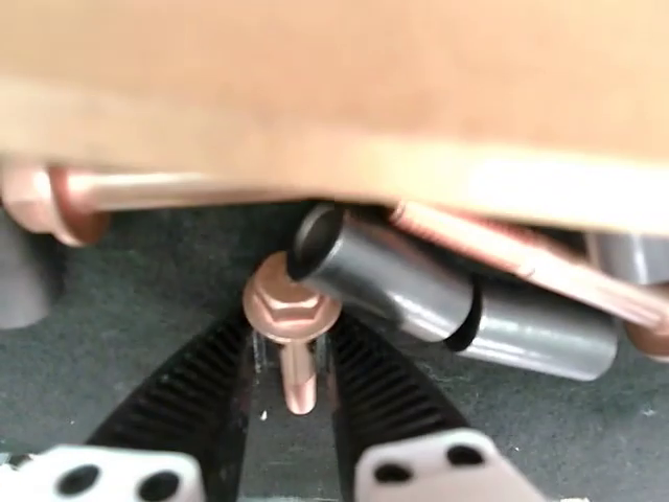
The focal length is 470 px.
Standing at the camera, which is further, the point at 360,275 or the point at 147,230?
the point at 147,230

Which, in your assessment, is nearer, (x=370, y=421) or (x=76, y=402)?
(x=370, y=421)

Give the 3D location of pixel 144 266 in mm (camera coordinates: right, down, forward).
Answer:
(-42, 5, 111)

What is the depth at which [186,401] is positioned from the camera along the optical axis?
0.292 ft

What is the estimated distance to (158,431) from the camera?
82 millimetres

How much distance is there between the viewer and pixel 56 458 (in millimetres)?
74

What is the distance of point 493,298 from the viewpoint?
92mm

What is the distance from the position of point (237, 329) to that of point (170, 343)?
3.1 cm

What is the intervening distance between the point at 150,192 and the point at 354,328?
0.06 metres

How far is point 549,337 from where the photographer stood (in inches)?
3.65

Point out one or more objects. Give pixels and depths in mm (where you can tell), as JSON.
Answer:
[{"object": "loose sleeve", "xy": [384, 278], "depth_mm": 83}, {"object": "cardboard box", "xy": [335, 94]}, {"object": "copper bolt", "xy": [293, 306], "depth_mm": 94}]

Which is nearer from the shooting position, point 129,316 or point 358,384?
point 358,384

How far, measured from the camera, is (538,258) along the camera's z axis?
0.08m

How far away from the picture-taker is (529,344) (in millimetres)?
94

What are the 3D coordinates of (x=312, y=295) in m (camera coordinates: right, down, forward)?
(-0.002, 0.010, 0.096)

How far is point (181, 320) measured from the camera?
0.12 metres

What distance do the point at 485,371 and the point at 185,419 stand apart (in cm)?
8.3

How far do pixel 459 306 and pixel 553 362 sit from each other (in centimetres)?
2.5
